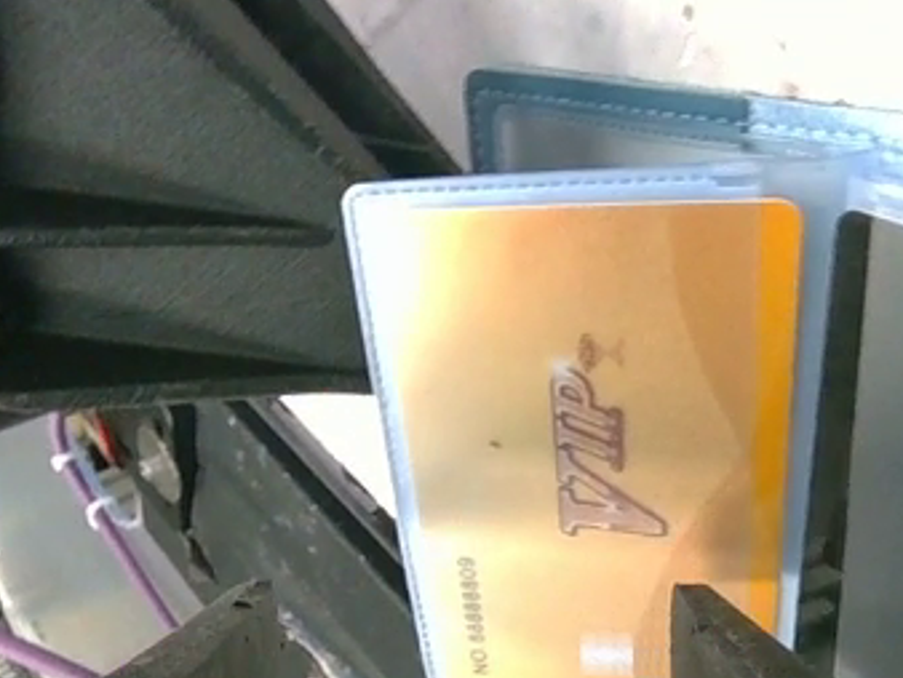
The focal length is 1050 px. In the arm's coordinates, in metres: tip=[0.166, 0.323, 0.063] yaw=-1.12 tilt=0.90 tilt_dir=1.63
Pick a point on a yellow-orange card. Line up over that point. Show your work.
Yellow-orange card: pixel (586, 361)
Going straight down, the gripper lands at: (548, 564)
Gap right in the image ~ 0.003 m
Gap up in the image ~ 0.034 m
Image right, in the arm's axes = (cos(yaw), sin(yaw)) = (cos(-1.12), sin(-1.12)) = (0.436, -0.900)
Image up, in the arm's axes = (-sin(yaw), cos(yaw)) = (0.900, 0.436)
Move = gap right * image right + gap up * image up = 0.003 * (0.436, -0.900) + 0.034 * (0.900, 0.436) = (0.032, 0.012) m
Target = tip + move = (0.166, 0.323) + (0.032, 0.012) = (0.198, 0.335) m
Length of the move = sqrt(0.032**2 + 0.012**2) = 0.034 m
Lined up to begin with (within 0.02 m)? 0.034 >= 0.02, so no
